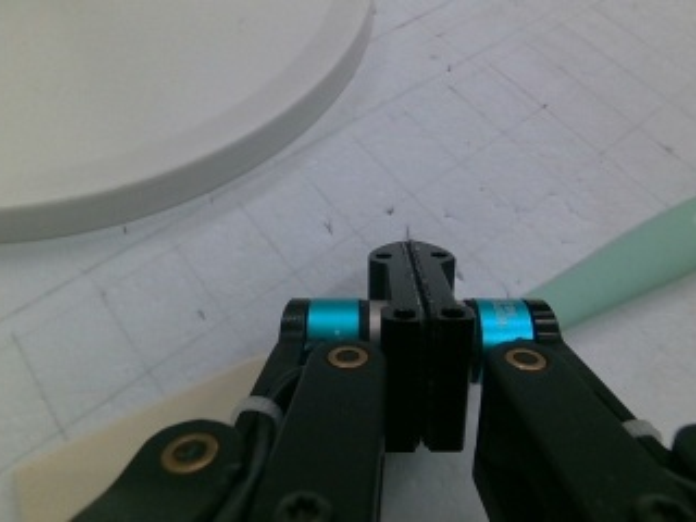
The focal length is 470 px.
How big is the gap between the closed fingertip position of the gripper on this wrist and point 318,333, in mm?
36

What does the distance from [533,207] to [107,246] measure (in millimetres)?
113

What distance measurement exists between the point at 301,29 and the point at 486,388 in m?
0.123

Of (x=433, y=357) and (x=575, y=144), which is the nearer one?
(x=433, y=357)

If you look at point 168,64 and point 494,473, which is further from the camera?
point 168,64

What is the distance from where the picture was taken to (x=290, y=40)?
0.143 m

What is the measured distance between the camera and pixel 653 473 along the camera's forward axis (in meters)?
0.049

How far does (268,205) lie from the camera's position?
0.416 feet

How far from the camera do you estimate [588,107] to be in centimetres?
15.2

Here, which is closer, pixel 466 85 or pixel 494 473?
pixel 494 473

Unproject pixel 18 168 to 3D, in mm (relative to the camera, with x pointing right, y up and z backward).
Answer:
(-79, 22, -115)

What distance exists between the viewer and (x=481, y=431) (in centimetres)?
7.3

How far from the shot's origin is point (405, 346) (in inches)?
3.03

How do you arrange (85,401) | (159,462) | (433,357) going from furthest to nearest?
(85,401) > (433,357) > (159,462)

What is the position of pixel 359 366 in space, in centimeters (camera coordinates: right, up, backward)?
(0.2, -1.5, -6.9)

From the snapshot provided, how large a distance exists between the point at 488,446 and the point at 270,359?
0.122 feet

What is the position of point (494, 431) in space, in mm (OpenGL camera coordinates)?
(22, -25, -69)

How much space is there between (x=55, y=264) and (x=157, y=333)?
3.2cm

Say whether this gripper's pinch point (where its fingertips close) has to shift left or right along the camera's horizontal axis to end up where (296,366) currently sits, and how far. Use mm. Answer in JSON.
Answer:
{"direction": "left", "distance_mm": 21}

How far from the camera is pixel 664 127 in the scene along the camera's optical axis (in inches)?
5.88

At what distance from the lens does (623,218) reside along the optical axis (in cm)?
13.1

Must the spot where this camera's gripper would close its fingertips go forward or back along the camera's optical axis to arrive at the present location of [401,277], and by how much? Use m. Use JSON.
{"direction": "back", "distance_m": 0.024}

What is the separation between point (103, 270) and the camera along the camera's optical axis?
0.378 feet

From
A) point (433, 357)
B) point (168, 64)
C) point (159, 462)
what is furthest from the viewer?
point (168, 64)

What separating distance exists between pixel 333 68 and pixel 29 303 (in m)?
0.100

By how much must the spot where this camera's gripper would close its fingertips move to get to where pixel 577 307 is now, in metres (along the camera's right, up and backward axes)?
(0.044, -0.004, -0.002)

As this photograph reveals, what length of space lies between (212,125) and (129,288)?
0.153 feet
